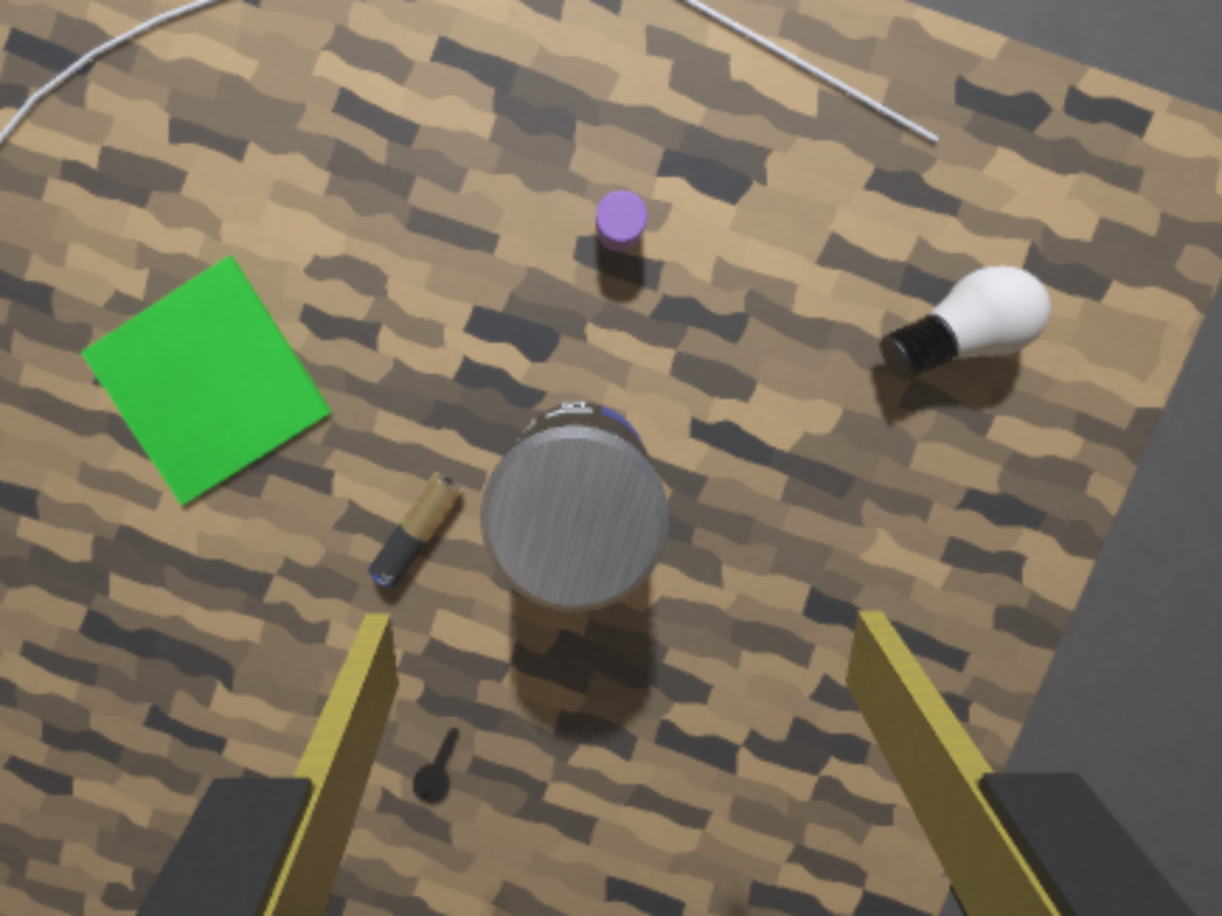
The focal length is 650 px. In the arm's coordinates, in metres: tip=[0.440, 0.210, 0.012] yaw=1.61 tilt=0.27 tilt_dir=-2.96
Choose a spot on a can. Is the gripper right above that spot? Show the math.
Can: at (574, 509)
Spot straight below the gripper: (612, 525)
Error right in the picture ≈ -0.015 m
Error up in the picture ≈ 0.007 m
Picture right, in the arm's axes = (cos(yaw), sin(yaw)) = (cos(1.61), sin(1.61)) = (-0.039, 0.999)
Picture up, in the arm's axes = (-sin(yaw), cos(yaw)) = (-0.999, -0.039)
Move = error right × picture right + error up × picture up = -0.015 × (-0.039, 0.999) + 0.007 × (-0.999, -0.039) = (-0.006, -0.015) m
Target = tip + move = (0.440, 0.210) + (-0.006, -0.015) = (0.434, 0.195) m
Length of the move = √((-0.006)² + (-0.015)²) = 0.016 m
Lined up (within 0.02 m)? 0.016 < 0.02, so yes
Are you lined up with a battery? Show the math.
Battery: at (414, 529)
Spot straight below the gripper: (612, 525)
Error right in the picture ≈ -0.103 m
Error up in the picture ≈ -0.029 m
Picture right, in the arm's axes = (cos(yaw), sin(yaw)) = (cos(1.61), sin(1.61)) = (-0.039, 0.999)
Picture up, in the arm's axes = (-sin(yaw), cos(yaw)) = (-0.999, -0.039)
Move = error right × picture right + error up × picture up = -0.103 × (-0.039, 0.999) + (-0.029) × (-0.999, -0.039) = (0.033, -0.102) m
Target = tip + move = (0.440, 0.210) + (0.033, -0.102) = (0.473, 0.108) m
Length of the move = √(0.033² + (-0.102)²) = 0.107 m
Lined up (within 0.02 m)? 0.107 ≥ 0.02, so no
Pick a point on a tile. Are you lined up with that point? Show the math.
Tile: at (206, 380)
Spot straight below the gripper: (612, 525)
Error right in the picture ≈ -0.221 m
Error up in the picture ≈ 0.051 m
Picture right, in the arm's axes = (cos(yaw), sin(yaw)) = (cos(1.61), sin(1.61)) = (-0.039, 0.999)
Picture up, in the arm's axes = (-sin(yaw), cos(yaw)) = (-0.999, -0.039)
Move = error right × picture right + error up × picture up = -0.221 × (-0.039, 0.999) + 0.051 × (-0.999, -0.039) = (-0.042, -0.223) m
Target = tip + move = (0.440, 0.210) + (-0.042, -0.223) = (0.398, -0.013) m
Length of the move = √((-0.042)² + (-0.223)²) = 0.227 m
Lined up (within 0.02 m)? 0.227 ≥ 0.02, so no
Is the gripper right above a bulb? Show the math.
Bulb: at (970, 321)
Spot straight below the gripper: (612, 525)
Error right in the picture ≈ 0.172 m
Error up in the picture ≈ 0.079 m
Picture right, in the arm's axes = (cos(yaw), sin(yaw)) = (cos(1.61), sin(1.61)) = (-0.039, 0.999)
Picture up, in the arm's axes = (-sin(yaw), cos(yaw)) = (-0.999, -0.039)
Move = error right × picture right + error up × picture up = 0.172 × (-0.039, 0.999) + 0.079 × (-0.999, -0.039) = (-0.086, 0.169) m
Target = tip + move = (0.440, 0.210) + (-0.086, 0.169) = (0.354, 0.379) m
Length of the move = √((-0.086)² + 0.169²) = 0.190 m
Lined up (within 0.02 m)? 0.190 ≥ 0.02, so no
